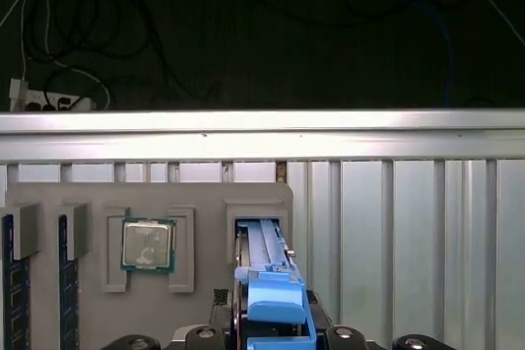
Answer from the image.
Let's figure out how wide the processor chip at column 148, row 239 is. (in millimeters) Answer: 35
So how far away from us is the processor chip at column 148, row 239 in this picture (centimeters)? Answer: 26.8
